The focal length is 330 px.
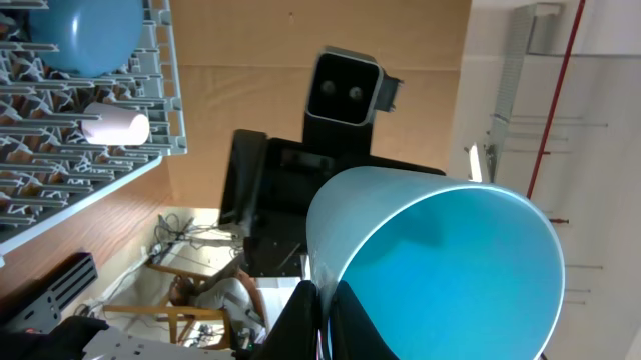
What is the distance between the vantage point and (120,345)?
0.430 metres

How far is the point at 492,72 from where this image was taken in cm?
290.7

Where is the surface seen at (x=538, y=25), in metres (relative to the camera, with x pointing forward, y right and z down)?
(2.593, 1.736, -1.253)

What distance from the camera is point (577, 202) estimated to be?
2889mm

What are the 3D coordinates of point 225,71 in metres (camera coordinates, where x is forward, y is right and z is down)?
(0.810, -0.243, -0.273)

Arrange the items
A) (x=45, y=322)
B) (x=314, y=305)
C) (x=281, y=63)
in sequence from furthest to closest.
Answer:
(x=281, y=63), (x=45, y=322), (x=314, y=305)

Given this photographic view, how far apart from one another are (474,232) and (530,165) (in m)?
3.309

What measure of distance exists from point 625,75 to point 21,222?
3.433 m

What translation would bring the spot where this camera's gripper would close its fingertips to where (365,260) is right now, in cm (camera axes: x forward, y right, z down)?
(5.9, 2.1, 0.4)

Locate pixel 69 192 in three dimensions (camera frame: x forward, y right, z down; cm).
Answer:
(55.9, -44.0, 2.1)

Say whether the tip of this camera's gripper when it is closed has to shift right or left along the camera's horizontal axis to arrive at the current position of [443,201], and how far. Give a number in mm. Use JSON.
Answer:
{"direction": "right", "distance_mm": 48}

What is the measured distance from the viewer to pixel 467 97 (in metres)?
3.010

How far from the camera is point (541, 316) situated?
9.9 cm

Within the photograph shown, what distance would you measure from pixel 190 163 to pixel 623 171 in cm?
326.5

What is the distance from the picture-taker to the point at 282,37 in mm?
772

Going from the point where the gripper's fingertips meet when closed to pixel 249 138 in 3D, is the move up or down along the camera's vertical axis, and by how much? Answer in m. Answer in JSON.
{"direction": "up", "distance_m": 0.061}

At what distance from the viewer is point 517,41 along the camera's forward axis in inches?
106.90

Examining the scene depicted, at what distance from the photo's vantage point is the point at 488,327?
0.112 meters

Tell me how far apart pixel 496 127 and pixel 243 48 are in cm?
284.9

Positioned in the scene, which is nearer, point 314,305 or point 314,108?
point 314,305

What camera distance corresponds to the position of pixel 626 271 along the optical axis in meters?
2.793

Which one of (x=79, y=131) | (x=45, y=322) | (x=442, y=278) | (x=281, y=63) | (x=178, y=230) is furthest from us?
(x=178, y=230)

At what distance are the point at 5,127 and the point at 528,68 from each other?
318.0 centimetres

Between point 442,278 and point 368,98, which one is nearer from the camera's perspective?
point 442,278

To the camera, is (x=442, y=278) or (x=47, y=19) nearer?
(x=442, y=278)

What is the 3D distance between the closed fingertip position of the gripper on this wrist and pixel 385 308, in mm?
55

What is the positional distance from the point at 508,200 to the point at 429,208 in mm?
48
